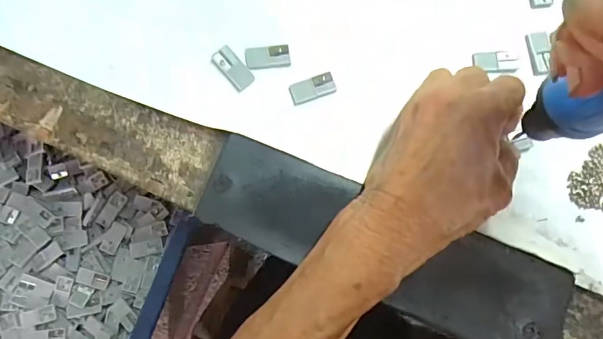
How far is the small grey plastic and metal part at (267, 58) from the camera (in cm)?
26.0
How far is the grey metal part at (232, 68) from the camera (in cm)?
25.7
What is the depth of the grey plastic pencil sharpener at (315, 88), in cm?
25.8
